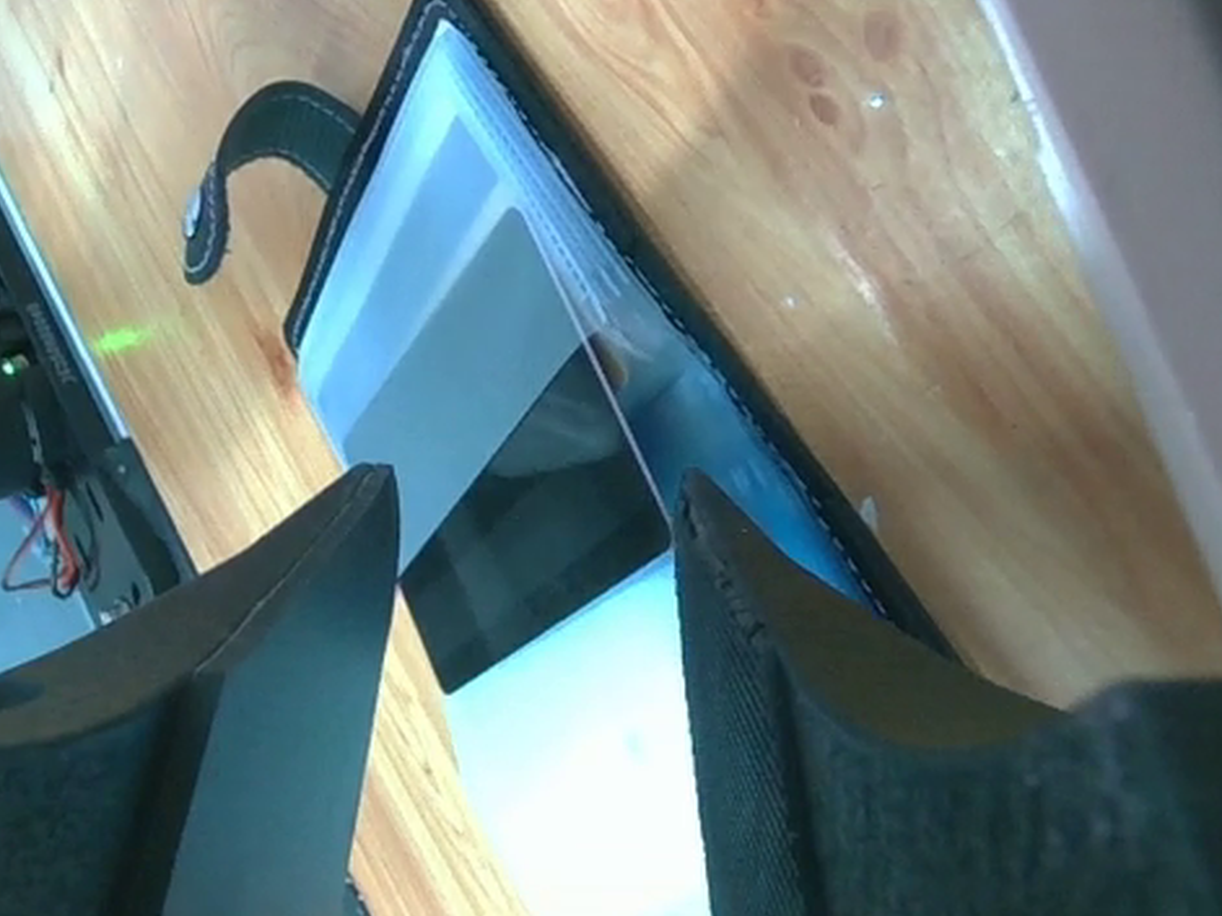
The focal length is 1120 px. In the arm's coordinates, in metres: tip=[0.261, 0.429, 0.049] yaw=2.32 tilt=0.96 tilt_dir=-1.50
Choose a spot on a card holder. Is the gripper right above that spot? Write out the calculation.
Card holder: at (294, 128)
Spot straight below the gripper: (607, 459)
Offset right in the image ≈ -0.100 m
Offset up in the image ≈ 0.035 m
Image right, in the arm's axes = (cos(yaw), sin(yaw)) = (cos(2.32), sin(2.32)) = (-0.681, 0.732)
Image up, in the arm's axes = (-sin(yaw), cos(yaw)) = (-0.732, -0.681)
Move = offset right * image right + offset up * image up = -0.100 * (-0.681, 0.732) + 0.035 * (-0.732, -0.681) = (0.042, -0.097) m
Target = tip + move = (0.261, 0.429) + (0.042, -0.097) = (0.303, 0.332) m
Length of the move = sqrt(0.042^2 + (-0.097)^2) = 0.106 m
Lined up (within 0.02 m)? 0.106 >= 0.02, so no
